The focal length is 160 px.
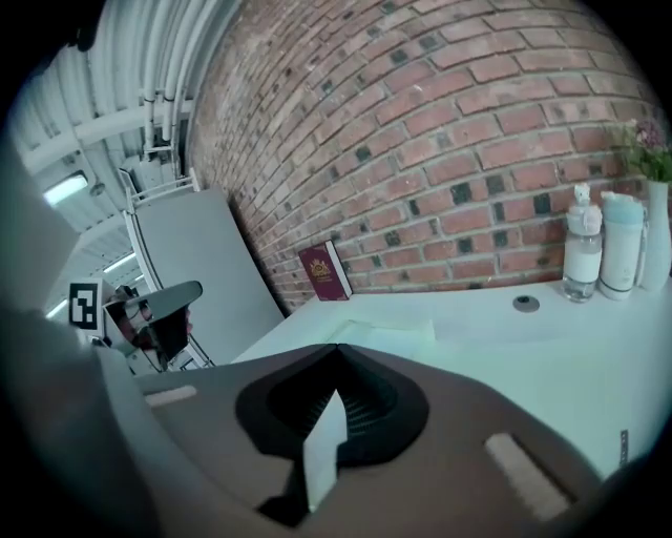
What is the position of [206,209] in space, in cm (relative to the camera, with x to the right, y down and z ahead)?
(-69.8, -29.7, 66.4)

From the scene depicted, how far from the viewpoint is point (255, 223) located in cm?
78.8

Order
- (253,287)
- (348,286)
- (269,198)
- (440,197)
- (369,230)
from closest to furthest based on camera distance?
1. (440,197)
2. (369,230)
3. (348,286)
4. (269,198)
5. (253,287)

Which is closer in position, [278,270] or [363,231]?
[363,231]

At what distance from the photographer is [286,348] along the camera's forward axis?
425 mm

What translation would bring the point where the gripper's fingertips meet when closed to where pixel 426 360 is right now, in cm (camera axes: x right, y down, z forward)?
(15.5, 10.8, 12.0)

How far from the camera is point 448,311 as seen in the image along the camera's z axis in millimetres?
305

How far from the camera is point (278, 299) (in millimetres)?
1048

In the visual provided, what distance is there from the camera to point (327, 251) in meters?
0.51

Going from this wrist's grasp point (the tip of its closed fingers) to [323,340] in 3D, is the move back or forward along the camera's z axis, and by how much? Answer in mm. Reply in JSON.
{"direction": "forward", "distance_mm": 280}

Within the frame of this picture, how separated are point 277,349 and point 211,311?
48.4cm

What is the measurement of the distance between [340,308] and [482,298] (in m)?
0.41

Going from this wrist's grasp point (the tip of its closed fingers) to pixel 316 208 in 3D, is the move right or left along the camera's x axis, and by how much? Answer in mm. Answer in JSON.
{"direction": "left", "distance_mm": 70}

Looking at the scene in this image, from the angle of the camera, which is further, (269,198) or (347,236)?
(269,198)

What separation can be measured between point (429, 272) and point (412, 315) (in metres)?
0.13

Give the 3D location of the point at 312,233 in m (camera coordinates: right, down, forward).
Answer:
(-0.100, -0.120, 0.576)

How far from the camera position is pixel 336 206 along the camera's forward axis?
0.47 m

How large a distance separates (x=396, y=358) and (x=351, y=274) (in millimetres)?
476

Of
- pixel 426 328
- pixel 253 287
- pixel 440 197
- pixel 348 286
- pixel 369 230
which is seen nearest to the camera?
pixel 426 328

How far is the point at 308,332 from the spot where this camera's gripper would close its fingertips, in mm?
401

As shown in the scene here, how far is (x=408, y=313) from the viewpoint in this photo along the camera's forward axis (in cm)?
36.3

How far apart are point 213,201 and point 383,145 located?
880 mm

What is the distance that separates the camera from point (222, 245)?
72.1 centimetres

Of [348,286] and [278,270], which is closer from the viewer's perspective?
[348,286]

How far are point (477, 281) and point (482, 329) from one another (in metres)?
0.15

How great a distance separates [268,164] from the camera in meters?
0.54

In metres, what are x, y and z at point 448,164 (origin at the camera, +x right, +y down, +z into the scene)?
(0.228, -0.212, 0.259)
